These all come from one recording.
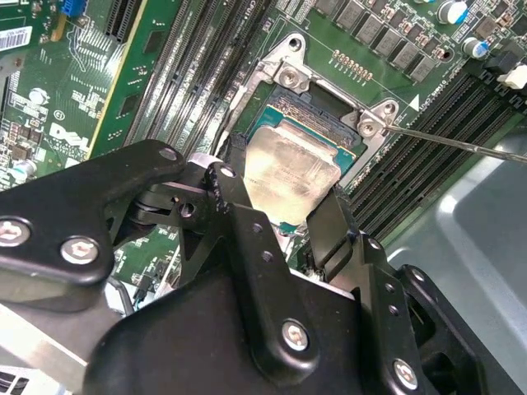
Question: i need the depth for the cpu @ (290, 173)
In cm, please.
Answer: 14.3

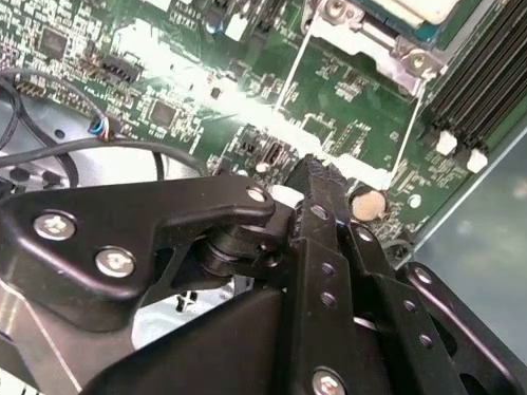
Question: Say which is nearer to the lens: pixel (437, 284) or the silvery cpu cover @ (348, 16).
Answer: pixel (437, 284)

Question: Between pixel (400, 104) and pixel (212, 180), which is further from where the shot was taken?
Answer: pixel (400, 104)

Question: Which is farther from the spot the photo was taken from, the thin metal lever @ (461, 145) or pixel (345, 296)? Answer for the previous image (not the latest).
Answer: thin metal lever @ (461, 145)

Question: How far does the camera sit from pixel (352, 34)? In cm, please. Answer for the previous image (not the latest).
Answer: 14.1

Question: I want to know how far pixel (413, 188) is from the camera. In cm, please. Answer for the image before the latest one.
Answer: 18.3

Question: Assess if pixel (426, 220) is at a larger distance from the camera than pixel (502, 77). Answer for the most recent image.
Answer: yep

